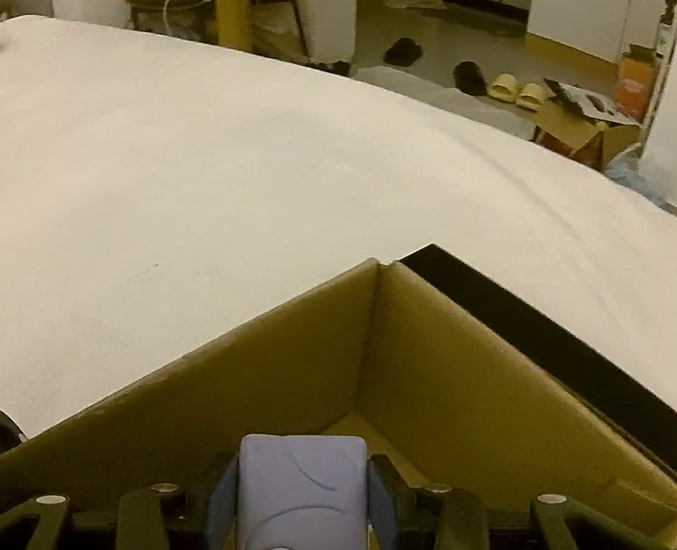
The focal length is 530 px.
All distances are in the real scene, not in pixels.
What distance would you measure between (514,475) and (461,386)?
0.041 m

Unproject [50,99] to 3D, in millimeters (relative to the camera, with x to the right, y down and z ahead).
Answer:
(-381, -250, 611)

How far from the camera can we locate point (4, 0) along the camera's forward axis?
183.6 centimetres

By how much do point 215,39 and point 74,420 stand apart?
55.29 inches

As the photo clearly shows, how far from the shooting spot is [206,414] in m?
0.181

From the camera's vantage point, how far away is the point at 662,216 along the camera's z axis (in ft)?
1.410

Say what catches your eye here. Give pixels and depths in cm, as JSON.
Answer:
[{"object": "pale blue-grey block toy", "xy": [302, 515], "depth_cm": 11.9}]

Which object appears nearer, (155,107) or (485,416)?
(485,416)

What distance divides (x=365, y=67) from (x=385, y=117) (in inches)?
55.79

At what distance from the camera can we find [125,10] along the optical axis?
1460 mm

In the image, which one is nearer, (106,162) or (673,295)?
(673,295)

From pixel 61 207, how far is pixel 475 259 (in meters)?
0.346

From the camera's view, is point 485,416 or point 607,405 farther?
point 607,405

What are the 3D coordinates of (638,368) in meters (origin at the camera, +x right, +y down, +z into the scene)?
(0.196, 0.055, 0.300)

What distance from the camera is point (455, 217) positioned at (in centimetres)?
41.0

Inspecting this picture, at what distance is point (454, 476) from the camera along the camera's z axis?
21.1cm

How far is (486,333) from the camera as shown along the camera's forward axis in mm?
184

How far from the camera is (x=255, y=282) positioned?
347 mm
